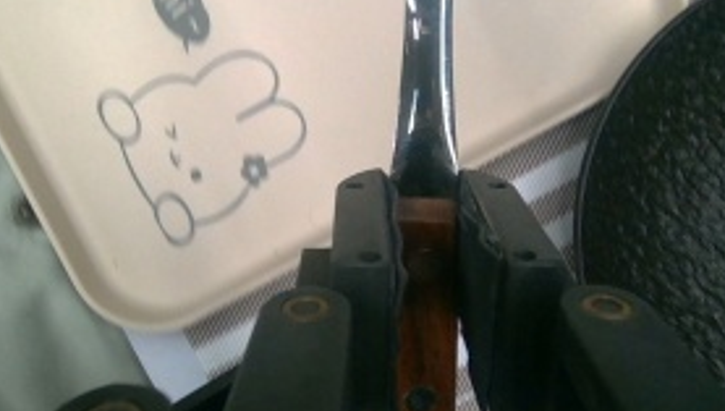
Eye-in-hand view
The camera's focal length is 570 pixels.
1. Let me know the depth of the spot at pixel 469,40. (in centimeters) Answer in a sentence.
The spot at pixel 469,40 is at a depth of 22.9 cm.
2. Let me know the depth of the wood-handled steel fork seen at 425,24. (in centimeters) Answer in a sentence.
The wood-handled steel fork seen at 425,24 is at a depth of 9.4 cm.
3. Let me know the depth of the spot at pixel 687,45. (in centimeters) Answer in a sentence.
The spot at pixel 687,45 is at a depth of 21.0 cm.
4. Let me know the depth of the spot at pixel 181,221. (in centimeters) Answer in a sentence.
The spot at pixel 181,221 is at a depth of 23.1 cm.
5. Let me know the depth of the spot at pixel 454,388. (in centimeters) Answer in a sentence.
The spot at pixel 454,388 is at a depth of 9.2 cm.
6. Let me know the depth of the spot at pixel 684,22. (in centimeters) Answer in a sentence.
The spot at pixel 684,22 is at a depth of 20.8 cm.
